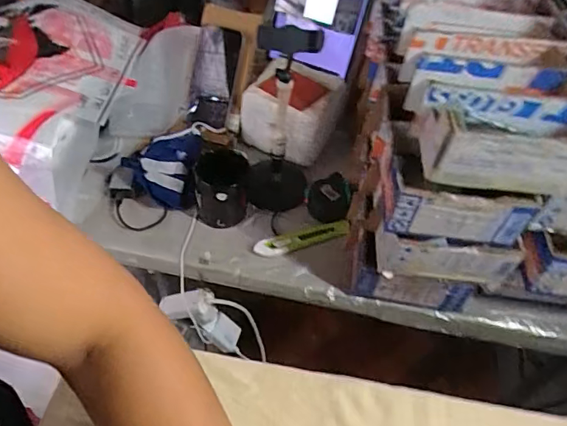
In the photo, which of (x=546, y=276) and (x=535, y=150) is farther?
(x=546, y=276)

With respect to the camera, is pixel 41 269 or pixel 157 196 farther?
pixel 157 196

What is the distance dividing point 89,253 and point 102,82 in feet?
1.947

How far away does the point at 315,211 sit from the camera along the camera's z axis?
0.773 meters

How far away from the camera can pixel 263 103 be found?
809 mm

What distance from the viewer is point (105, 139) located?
0.870m

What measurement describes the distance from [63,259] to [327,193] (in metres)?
0.532

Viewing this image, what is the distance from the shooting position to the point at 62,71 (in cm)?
77.7

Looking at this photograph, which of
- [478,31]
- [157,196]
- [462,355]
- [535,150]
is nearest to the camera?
[535,150]

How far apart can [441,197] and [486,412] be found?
21.5 cm

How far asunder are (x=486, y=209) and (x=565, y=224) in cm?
14.2

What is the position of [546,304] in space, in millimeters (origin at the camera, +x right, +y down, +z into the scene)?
(391, 136, 717)

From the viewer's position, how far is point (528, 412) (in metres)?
0.468

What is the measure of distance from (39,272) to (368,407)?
325 millimetres

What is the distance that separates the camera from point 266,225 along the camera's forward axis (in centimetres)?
77.2

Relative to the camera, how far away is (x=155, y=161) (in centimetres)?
73.6

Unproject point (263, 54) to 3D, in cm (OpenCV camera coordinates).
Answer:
(-4.0, -30.1, 89.7)

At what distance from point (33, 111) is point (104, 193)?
163 millimetres

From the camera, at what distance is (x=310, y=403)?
0.448 meters

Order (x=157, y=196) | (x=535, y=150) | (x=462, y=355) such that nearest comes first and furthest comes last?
(x=535, y=150) → (x=157, y=196) → (x=462, y=355)

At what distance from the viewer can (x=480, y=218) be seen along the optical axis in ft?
1.713

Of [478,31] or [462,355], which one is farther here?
[462,355]

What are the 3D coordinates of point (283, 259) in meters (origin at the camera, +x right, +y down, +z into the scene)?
(-0.001, 0.070, 0.725)
